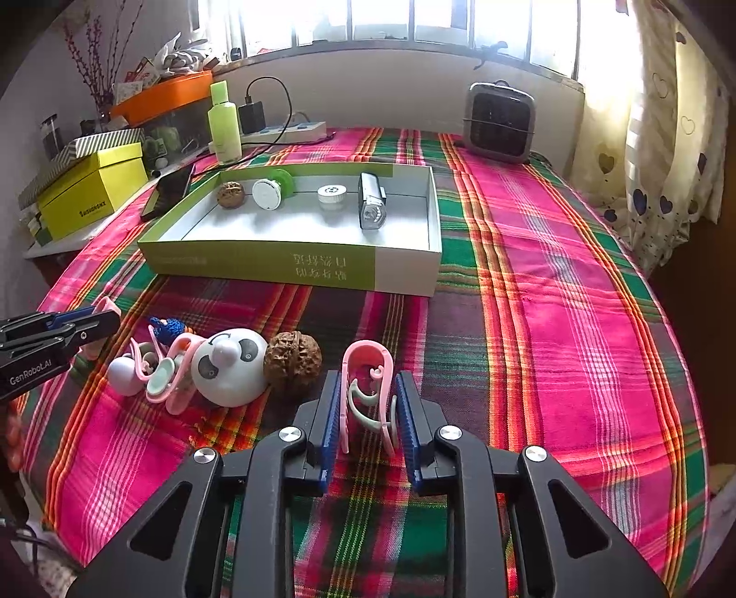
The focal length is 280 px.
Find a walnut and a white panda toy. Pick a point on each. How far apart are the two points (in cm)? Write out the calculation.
Walnut: pixel (292, 362), depth ≈ 12.5 cm
White panda toy: pixel (226, 370), depth ≈ 12.5 cm
Difference in the image plane ≈ 3.6 cm
Depth difference = 12.5 - 12.5 = 0.0 cm
Distance = √(difference in the image plane² + depth difference²) = √(3.6² + 0.0²) = 3.6 cm
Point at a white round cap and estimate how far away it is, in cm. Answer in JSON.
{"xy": [267, 192], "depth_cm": 24.6}
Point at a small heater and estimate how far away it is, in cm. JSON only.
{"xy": [499, 113], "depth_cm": 33.0}
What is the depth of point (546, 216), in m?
0.261
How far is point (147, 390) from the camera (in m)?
0.111
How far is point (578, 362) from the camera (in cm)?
13.9
